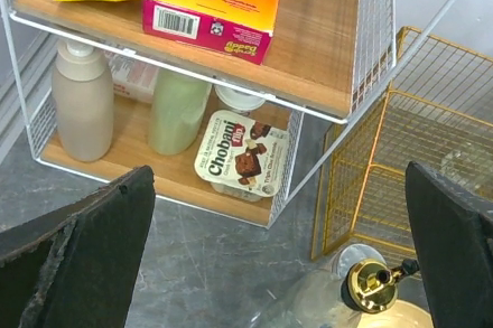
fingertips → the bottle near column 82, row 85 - 35.3cm
